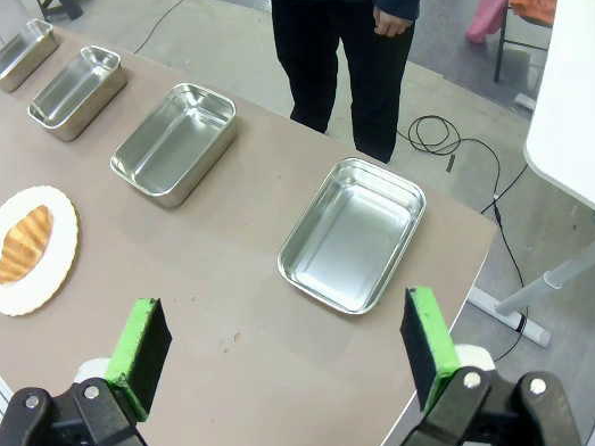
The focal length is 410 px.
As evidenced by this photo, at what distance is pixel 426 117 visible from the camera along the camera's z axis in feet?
5.504

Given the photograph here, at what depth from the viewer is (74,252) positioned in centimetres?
54.6

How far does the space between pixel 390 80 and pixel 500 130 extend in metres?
0.807

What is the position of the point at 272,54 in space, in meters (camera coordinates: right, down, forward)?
(-0.118, -0.847, 1.942)

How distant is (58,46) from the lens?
770mm

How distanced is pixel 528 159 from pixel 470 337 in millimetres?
872

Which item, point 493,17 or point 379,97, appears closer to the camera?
point 379,97

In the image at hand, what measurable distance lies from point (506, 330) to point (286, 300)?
1102 millimetres

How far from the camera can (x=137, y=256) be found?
55.0 cm

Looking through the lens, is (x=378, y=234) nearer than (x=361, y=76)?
Yes

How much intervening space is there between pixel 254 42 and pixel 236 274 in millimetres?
1776

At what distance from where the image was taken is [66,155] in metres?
0.639

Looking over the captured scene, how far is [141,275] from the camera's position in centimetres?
53.7

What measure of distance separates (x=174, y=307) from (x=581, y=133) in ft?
2.367

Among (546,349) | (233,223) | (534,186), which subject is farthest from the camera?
(534,186)

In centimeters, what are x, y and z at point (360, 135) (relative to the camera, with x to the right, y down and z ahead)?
(21.5, -29.6, 137.2)

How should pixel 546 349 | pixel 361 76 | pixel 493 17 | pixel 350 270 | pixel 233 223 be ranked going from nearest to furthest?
pixel 350 270, pixel 233 223, pixel 361 76, pixel 546 349, pixel 493 17

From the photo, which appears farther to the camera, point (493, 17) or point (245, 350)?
point (493, 17)

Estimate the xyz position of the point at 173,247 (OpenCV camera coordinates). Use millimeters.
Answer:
(-171, 34, 551)

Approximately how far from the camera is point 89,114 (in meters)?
0.646

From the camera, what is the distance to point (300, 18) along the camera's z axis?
1.031 meters

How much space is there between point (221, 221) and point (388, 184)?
0.231 m

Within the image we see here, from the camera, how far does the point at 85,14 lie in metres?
2.339
